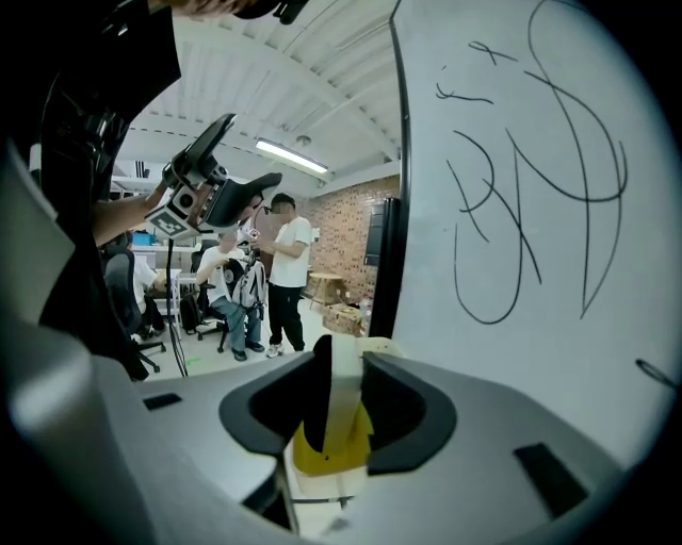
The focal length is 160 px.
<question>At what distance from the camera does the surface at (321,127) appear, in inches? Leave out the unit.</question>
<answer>71.6</answer>
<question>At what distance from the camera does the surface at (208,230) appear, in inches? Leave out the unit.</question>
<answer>7.7</answer>
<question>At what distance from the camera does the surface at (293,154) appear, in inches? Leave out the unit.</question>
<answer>76.4</answer>
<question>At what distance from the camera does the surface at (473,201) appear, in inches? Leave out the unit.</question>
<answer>3.3</answer>
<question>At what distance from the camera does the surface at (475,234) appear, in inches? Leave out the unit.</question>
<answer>3.3</answer>
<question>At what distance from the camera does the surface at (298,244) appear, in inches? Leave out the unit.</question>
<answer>48.5</answer>
